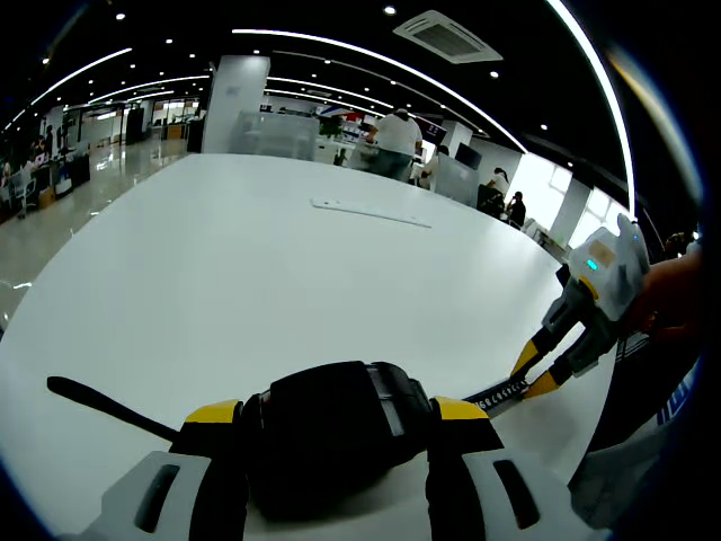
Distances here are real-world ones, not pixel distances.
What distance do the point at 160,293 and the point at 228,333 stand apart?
0.290ft

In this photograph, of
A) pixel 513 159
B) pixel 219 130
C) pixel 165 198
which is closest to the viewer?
pixel 165 198

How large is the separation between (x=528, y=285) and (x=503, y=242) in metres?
0.323

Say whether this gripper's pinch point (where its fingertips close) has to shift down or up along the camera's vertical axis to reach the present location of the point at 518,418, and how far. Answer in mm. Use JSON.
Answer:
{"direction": "down", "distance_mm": 73}

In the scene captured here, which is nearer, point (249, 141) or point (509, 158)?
point (249, 141)

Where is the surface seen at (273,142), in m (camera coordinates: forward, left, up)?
(1.105, 0.418, 0.798)

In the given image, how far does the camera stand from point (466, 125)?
5058 millimetres

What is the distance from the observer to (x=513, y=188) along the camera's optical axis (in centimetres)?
479.5

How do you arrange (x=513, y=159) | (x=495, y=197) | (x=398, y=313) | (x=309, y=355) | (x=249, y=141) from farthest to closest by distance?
(x=513, y=159) > (x=495, y=197) > (x=249, y=141) > (x=398, y=313) > (x=309, y=355)

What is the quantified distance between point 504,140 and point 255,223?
7.228 metres

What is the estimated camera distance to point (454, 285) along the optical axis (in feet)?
1.119

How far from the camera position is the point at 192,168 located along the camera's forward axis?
0.523 m

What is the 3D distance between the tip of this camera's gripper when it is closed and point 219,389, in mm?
94

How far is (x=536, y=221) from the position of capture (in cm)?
421.5

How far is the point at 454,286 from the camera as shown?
1.103ft

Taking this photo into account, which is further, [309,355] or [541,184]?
[541,184]

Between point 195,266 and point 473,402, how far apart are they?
30.8 cm

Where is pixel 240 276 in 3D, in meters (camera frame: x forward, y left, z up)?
(0.230, 0.112, 0.010)

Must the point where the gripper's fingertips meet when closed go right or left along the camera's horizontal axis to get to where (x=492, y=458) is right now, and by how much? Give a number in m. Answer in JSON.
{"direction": "right", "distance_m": 0.043}

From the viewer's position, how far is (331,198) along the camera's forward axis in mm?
512

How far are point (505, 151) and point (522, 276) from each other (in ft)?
22.501

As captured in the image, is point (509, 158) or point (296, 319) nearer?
point (296, 319)

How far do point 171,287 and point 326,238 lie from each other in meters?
0.224

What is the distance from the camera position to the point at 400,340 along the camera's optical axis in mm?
219

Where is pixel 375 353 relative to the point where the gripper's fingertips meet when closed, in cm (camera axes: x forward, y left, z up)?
(8.4, -2.0, 0.1)

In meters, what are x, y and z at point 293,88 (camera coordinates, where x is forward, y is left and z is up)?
(4.631, 1.470, 5.287)

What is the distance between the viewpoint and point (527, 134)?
350.6 cm
